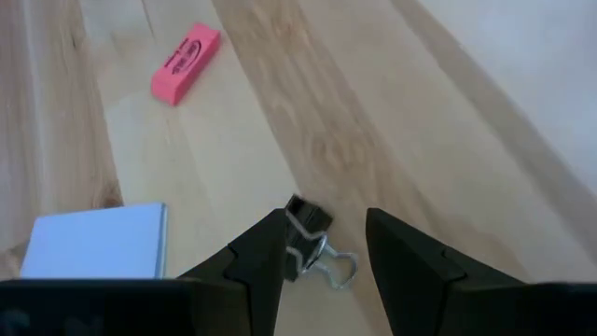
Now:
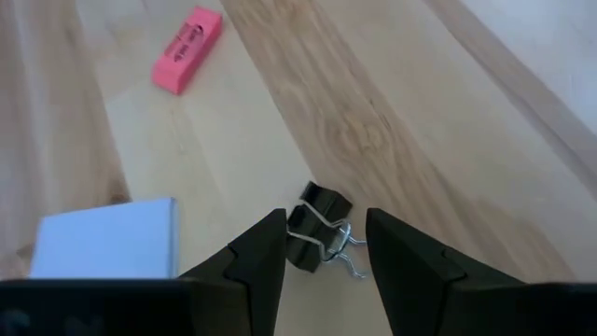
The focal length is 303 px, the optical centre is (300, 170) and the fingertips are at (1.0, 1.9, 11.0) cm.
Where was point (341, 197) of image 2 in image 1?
[321, 211]
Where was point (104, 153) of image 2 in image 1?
[100, 158]
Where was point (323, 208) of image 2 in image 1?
[304, 221]
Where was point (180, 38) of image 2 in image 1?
[179, 52]
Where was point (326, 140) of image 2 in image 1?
[312, 155]
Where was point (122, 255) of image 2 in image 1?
[112, 257]
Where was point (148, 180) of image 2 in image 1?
[141, 186]
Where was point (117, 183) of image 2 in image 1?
[110, 188]
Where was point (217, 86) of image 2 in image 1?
[212, 99]
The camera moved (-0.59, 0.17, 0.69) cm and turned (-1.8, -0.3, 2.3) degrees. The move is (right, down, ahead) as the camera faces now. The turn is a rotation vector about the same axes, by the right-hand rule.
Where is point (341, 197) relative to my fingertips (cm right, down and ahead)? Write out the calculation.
Same point in image 1: (321, 211)
Lens distortion: small
With the camera's turn undone = (321, 211) rotated by (1.8, 0.3, -2.3) degrees = (324, 200)
Shift in x = 324 - 341 = -17 px
Pixels from centre = 324 - 300 = 24 px
Depth = (focal length * move right - pixels from centre * move ahead) / shift = (303 * (-0.59) - 24 * 0.69) / (-17) = (-178.77 - 16.56) / (-17) = -195.33 / (-17) = 11.5 cm
Right of the camera = (x - centre x) * depth / focal length = (341 - 300) * 11.5 / 303 = 1.6 cm
Down from the camera = (y - centre y) * depth / focal length = (197 - 170) * 11.5 / 303 = 1.0 cm
From the fingertips = (right, down, depth) - fingertips = (1.6, 1.0, 11.5) - (1.0, 1.9, 11.0) = (0.6, -0.9, 0.5) cm
Between the fingers? maybe
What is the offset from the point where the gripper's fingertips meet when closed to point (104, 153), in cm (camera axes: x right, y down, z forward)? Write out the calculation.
Same point in image 1: (100, 158)
Lens distortion: small
With the camera's turn undone = (100, 158) rotated by (1.8, 0.3, -2.3) degrees = (101, 157)
Shift in y = 157 - 153 = 4 px, too small to triangulate
Estimated depth: about 16.3 cm
Right of the camera: about -10.7 cm
Down from the camera: about -0.9 cm
From the fingertips = (right, down, depth) - fingertips = (-10.7, -0.9, 16.3) - (1.0, 1.9, 11.0) = (-11.7, -2.8, 5.3) cm
Between the fingers? no
